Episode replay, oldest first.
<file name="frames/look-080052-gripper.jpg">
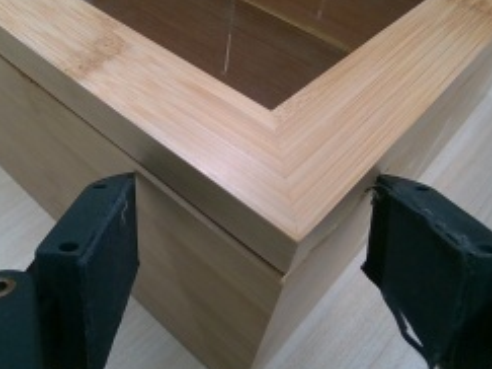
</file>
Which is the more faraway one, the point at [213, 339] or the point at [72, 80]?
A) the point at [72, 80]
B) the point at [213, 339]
B)

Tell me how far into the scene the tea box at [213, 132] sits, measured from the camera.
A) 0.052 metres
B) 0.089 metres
B)

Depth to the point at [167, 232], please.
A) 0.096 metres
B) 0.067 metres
A)

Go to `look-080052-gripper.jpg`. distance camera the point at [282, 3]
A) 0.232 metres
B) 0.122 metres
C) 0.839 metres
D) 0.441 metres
A)

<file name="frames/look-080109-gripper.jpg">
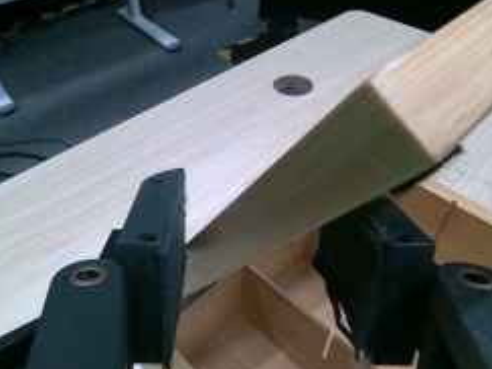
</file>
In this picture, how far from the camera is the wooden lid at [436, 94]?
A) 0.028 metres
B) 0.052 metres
B)

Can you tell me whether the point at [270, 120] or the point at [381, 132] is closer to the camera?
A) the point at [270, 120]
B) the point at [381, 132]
B)

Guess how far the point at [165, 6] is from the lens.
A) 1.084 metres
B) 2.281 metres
B)

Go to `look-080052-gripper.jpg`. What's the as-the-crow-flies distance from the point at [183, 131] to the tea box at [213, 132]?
0.006 metres

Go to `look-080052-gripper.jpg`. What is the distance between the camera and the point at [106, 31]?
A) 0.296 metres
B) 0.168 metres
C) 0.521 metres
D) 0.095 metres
D)

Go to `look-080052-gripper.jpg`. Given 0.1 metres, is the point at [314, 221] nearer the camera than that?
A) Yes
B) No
A)

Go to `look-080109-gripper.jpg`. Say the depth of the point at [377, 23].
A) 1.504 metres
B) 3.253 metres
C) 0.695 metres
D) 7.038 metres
C)

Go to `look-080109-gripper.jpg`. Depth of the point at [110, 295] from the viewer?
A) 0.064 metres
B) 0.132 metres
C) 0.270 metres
A)

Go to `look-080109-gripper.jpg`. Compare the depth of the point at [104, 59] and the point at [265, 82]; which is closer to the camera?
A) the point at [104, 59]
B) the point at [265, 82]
B)

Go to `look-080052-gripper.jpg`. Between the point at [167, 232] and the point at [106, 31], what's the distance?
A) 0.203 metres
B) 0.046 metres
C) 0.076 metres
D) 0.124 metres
B)

